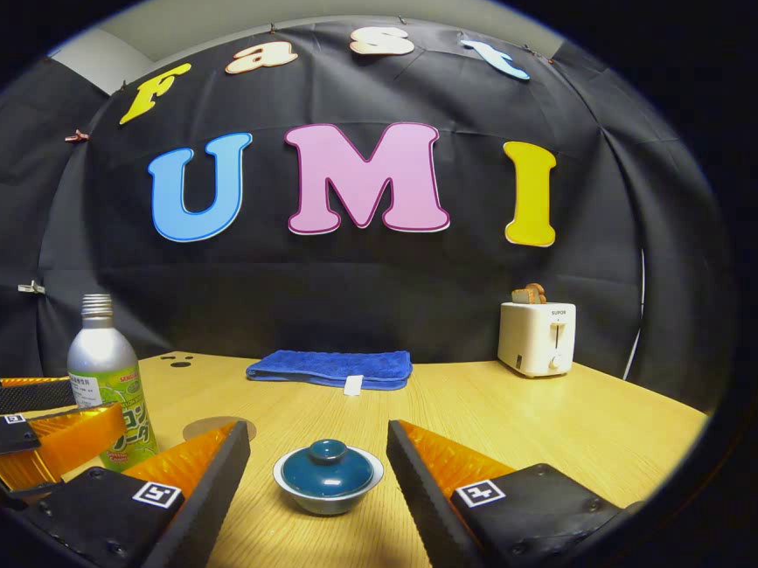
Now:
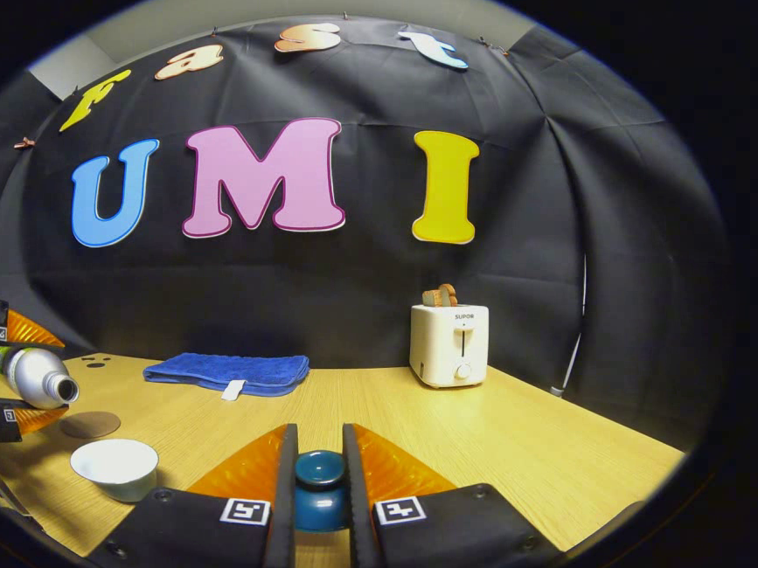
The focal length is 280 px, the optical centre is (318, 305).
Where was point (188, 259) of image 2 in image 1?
[289, 255]
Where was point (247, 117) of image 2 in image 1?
[344, 117]
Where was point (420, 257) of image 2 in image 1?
[510, 258]
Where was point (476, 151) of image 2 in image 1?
[553, 161]
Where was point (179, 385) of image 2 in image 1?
[289, 383]
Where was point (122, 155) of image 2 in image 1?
[209, 147]
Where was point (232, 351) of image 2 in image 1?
[331, 348]
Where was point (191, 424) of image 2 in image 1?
[331, 420]
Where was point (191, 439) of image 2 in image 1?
[345, 436]
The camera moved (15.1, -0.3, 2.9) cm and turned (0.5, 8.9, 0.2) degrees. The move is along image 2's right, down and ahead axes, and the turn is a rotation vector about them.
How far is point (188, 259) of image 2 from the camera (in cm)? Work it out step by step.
Same point in image 1: (289, 255)
Lens distortion: too large to triangulate
Estimated depth ~ 61.6 cm
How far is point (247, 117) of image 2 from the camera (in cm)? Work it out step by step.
Same point in image 1: (344, 117)
Lens distortion: too large to triangulate
Estimated depth ~ 52.3 cm
